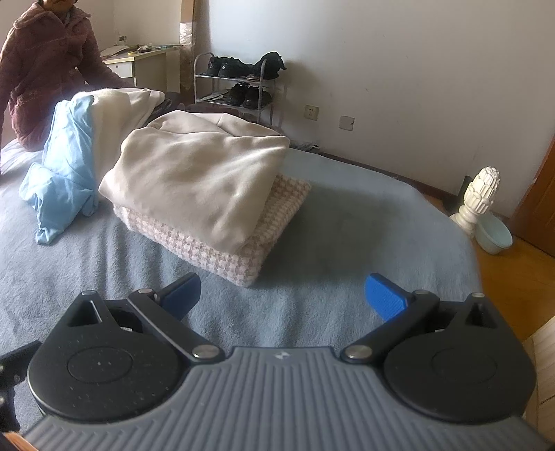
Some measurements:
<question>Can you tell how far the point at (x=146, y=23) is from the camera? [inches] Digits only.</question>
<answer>48.5</answer>
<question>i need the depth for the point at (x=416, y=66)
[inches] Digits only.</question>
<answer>39.6</answer>
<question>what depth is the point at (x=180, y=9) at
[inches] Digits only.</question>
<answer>45.2</answer>
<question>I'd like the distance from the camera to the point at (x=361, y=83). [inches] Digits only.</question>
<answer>46.0</answer>
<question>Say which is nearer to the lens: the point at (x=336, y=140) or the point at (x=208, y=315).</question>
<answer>point at (x=208, y=315)</answer>
